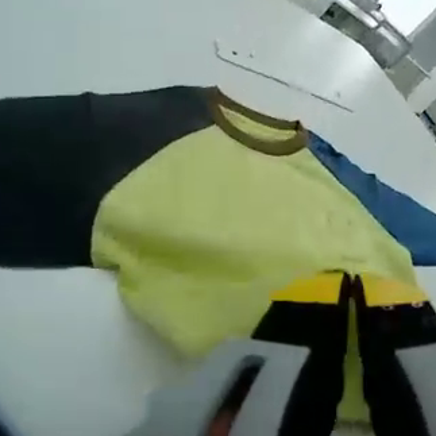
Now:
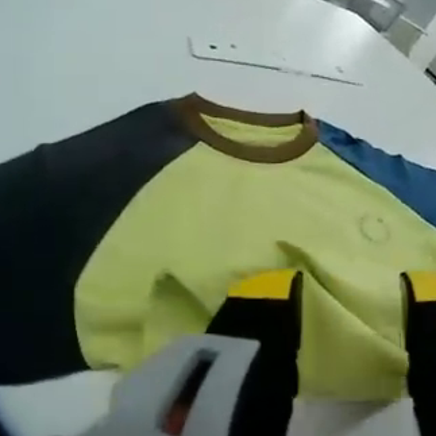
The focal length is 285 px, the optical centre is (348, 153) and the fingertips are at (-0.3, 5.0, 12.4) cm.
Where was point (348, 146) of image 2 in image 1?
[330, 156]
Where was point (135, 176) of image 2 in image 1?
[160, 137]
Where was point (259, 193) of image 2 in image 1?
[253, 175]
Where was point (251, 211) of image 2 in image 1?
[245, 184]
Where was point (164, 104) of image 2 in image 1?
[190, 89]
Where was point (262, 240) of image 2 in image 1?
[249, 214]
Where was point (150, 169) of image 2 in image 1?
[173, 135]
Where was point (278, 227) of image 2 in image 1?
[263, 201]
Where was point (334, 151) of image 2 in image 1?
[317, 157]
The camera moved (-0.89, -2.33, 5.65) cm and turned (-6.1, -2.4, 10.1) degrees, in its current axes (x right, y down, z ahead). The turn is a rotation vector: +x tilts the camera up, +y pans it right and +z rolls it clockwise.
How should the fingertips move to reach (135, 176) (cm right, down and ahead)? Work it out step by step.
Same point in image 1: (160, 137)
Lens distortion: too large to triangulate
Depth ≈ 15.0 cm
Right of the camera ≈ -14.2 cm
Down from the camera ≈ 1.5 cm
From the fingertips = (right, down, depth) - fingertips = (-14.2, 1.5, 15.0) - (-0.3, 5.0, 12.4) = (-13.9, -3.5, 2.6) cm
Between the fingers? no
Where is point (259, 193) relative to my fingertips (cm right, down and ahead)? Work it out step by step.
Same point in image 1: (253, 175)
Lens distortion: small
With the camera's turn undone = (253, 175) rotated by (6.1, 2.4, -10.1) degrees = (269, 160)
Parallax in y = 160 - 193 = -33 px
Pixels from centre = 160 - 153 = 7 px
Depth = (focal length × move down - pixels from centre × move ahead) / parallax = (285 × (-2.33) - 7 × 5.65) / (-33) = (-664.05 - 39.55) / (-33) = -703.6 / (-33) = 21.3 cm
Right of the camera ≈ -6.9 cm
Down from the camera ≈ 3.1 cm
From the fingertips = (right, down, depth) - fingertips = (-6.9, 3.1, 21.3) - (-0.3, 5.0, 12.4) = (-6.6, -1.9, 8.9) cm
Between the fingers? no
